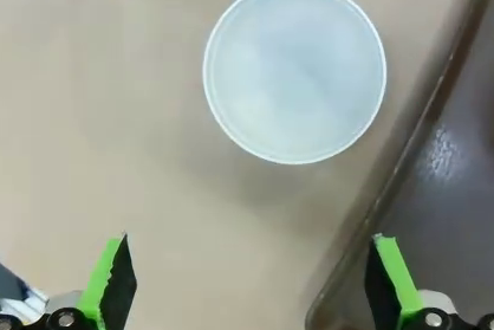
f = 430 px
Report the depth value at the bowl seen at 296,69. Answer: I'd estimate 11.8 in.
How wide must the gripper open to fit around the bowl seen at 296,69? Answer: My estimate is 4.4 in.
